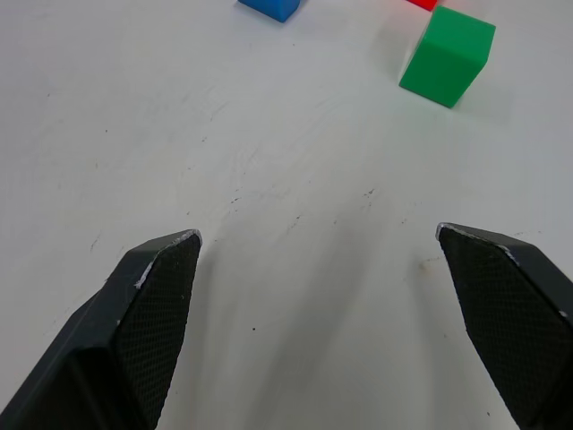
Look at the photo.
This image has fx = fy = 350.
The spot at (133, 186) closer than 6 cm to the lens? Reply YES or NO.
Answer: NO
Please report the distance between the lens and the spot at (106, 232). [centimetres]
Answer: Roughly 11.6 cm from the viewpoint.
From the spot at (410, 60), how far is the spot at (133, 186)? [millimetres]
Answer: roughly 131 mm
